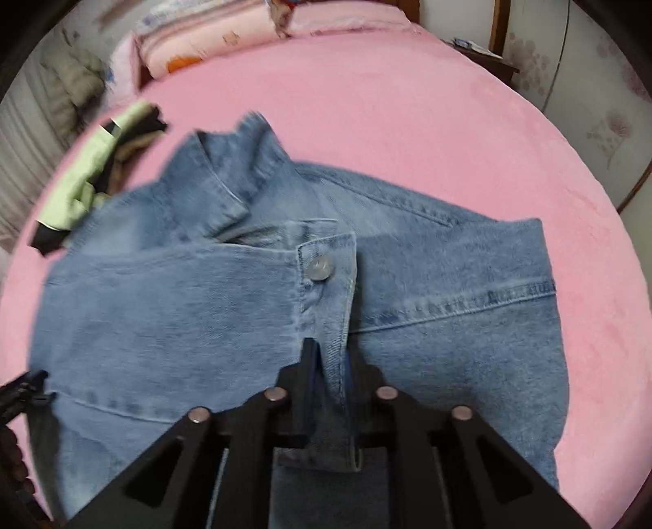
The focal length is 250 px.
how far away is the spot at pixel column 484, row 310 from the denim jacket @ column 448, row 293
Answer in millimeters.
Around 26mm

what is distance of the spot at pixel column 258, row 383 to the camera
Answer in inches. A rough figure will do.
Around 5in

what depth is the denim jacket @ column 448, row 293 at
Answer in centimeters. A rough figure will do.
Around 14cm

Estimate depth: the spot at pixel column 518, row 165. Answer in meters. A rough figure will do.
Around 0.22m

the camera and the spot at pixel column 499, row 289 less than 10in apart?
Yes

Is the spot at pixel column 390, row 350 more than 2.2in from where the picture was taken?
Yes

